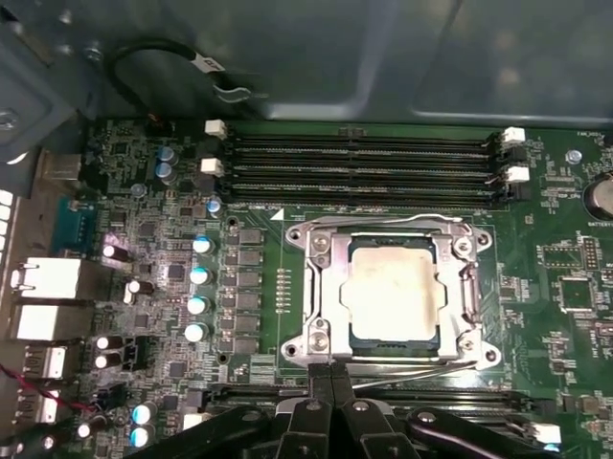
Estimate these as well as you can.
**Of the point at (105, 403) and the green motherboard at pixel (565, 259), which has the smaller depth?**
the point at (105, 403)

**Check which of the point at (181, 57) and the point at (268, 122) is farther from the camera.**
the point at (268, 122)

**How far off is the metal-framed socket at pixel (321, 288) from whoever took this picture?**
roughly 0.180 meters

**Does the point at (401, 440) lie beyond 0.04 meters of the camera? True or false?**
true

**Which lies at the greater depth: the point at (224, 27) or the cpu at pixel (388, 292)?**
the cpu at pixel (388, 292)

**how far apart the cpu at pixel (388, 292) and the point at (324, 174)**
roughly 0.066 meters

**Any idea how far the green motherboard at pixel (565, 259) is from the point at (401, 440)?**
roughly 0.150 meters

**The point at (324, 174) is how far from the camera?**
roughly 0.193 meters

